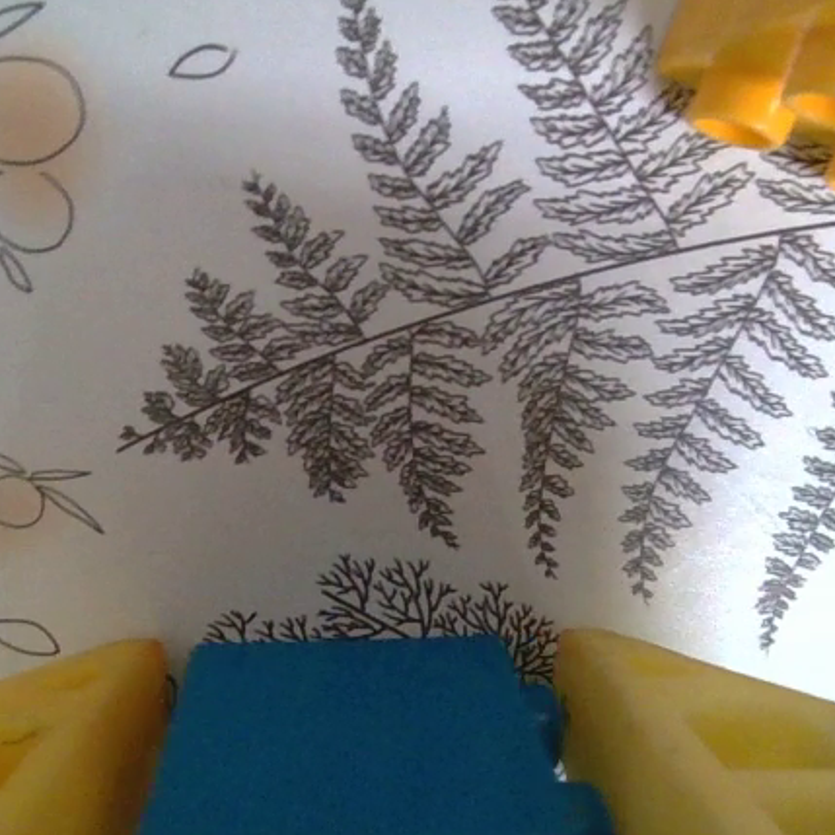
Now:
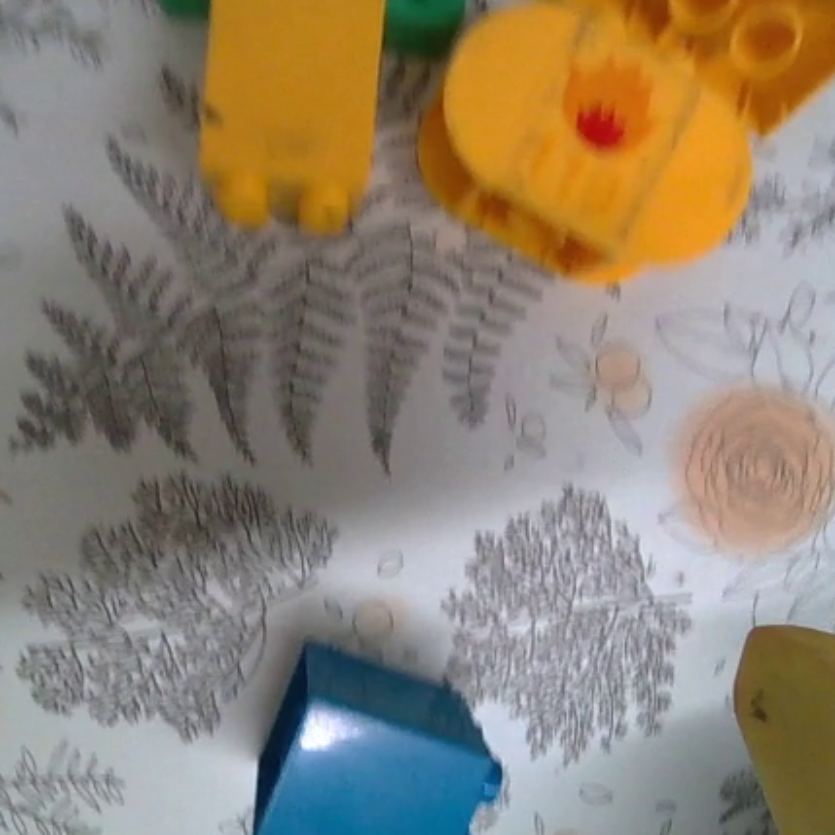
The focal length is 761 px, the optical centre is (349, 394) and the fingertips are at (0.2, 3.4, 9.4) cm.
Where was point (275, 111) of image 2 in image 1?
out of view
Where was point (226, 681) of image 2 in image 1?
out of view
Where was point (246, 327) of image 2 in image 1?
[623, 334]
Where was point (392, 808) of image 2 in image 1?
out of view
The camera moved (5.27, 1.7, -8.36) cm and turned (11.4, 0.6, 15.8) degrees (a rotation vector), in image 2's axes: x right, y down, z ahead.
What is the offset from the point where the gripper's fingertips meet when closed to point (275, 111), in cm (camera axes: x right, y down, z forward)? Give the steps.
Match in image 1: out of view, so can't triangulate
Depth ≈ 13.9 cm
Right of the camera = (x - centre x) * depth / focal length = (275 - 349) * 13.9 / 761 = -1.4 cm
Down from the camera = (y - centre y) * depth / focal length = (111 - 394) * 13.9 / 761 = -5.2 cm
Offset = (right, down, depth) - fingertips = (-1.4, -5.2, 13.9) - (0.2, 3.4, 9.4) = (-1.6, -8.6, 4.5) cm
Between the fingers? no
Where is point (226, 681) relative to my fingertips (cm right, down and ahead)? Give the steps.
Match in image 1: out of view, so can't triangulate
Depth ≈ 17.1 cm
Right of the camera = (x - centre x) * depth / focal length = (226 - 349) * 17.1 / 761 = -2.8 cm
Down from the camera = (y - centre y) * depth / focal length = (681 - 394) * 17.1 / 761 = 6.4 cm
Offset = (right, down, depth) - fingertips = (-2.8, 6.4, 17.1) - (0.2, 3.4, 9.4) = (-3.0, 3.0, 7.7) cm
Between the fingers? no
